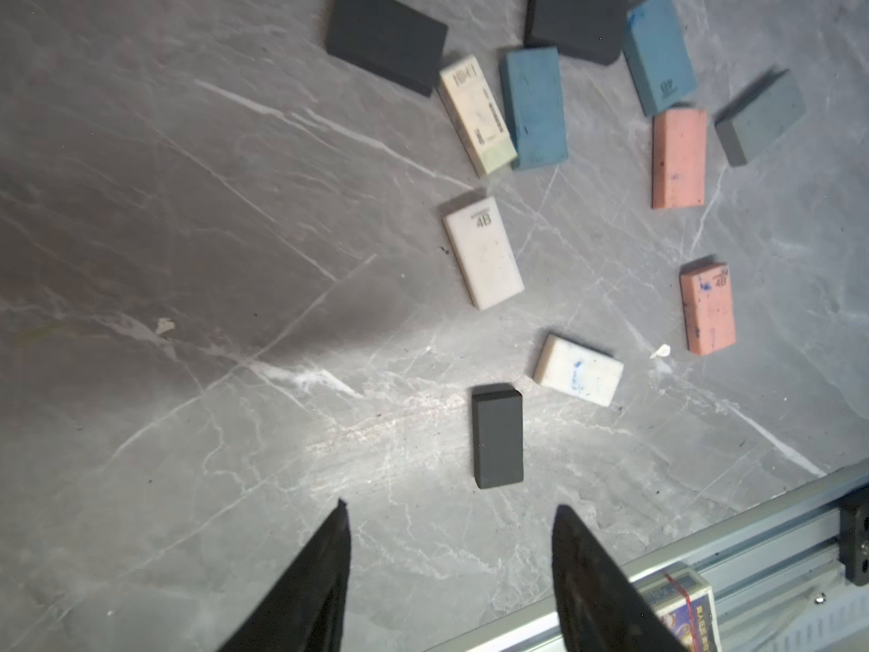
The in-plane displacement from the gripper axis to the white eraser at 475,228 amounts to 9 millimetres to the right and 48 millimetres up.
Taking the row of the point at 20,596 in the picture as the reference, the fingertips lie above it.
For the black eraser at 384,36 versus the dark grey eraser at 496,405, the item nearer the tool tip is the dark grey eraser.
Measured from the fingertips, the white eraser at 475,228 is 113 millimetres away.
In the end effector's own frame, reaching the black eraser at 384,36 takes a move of 28 millimetres to the left, 117 millimetres up and 115 millimetres forward.
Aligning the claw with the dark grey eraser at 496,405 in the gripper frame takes 21 millimetres to the right and 30 millimetres down.
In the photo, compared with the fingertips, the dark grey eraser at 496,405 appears higher.
